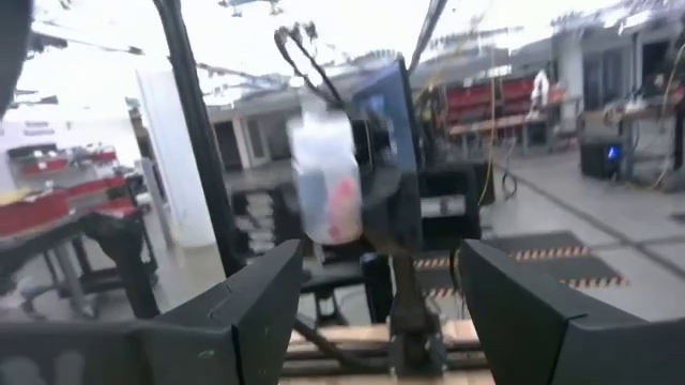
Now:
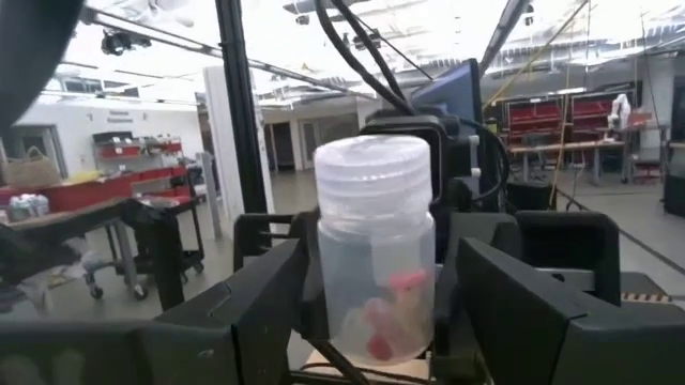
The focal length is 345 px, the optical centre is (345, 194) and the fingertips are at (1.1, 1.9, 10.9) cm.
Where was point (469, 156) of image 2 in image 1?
[389, 141]
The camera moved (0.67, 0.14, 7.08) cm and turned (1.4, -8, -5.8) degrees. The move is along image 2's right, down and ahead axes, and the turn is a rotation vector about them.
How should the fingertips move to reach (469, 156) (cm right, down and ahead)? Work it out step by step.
In image 1: (389, 141)
Lens distortion: small
With the camera's turn undone = (389, 141) rotated by (-1.4, 8, 5.8) degrees = (444, 155)
Shift in x = 444 − 469 = -25 px
Pixels from centre = 444 − 345 = 99 px
Depth = (focal length × move right − pixels from centre × move ahead) / shift = (345 × 0.67 − 99 × 7.08) / (-25) = (231.15 − 700.92) / (-25) = -469.77 / (-25) = 18.8 cm
Right of the camera = (x − centre x) × depth / focal length = (469 − 345) × 18.8 / 345 = 6.8 cm
Down from the camera = (y − centre y) × depth / focal length = (156 − 194) × 18.8 / 345 = -2.1 cm
Offset = (right, down, depth) − fingertips = (6.8, -2.1, 18.8) − (1.1, 1.9, 10.9) = (5.7, -4.0, 7.9) cm
Between the fingers? no
